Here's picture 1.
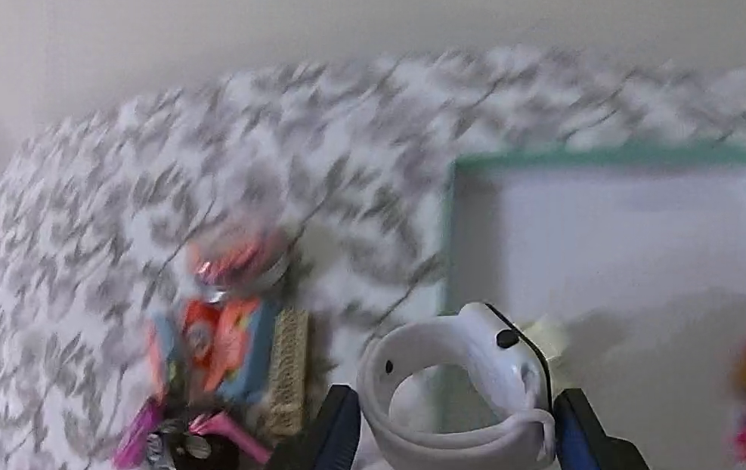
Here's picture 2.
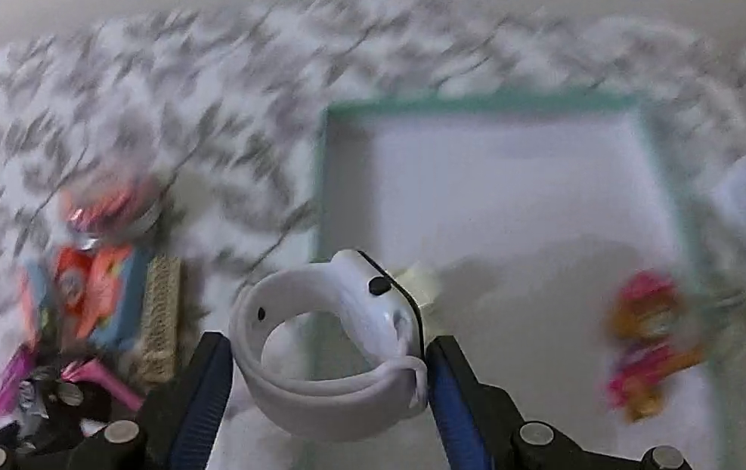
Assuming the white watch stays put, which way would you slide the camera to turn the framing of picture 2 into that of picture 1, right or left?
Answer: Left.
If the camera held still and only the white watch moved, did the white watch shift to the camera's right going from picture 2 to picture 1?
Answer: Yes.
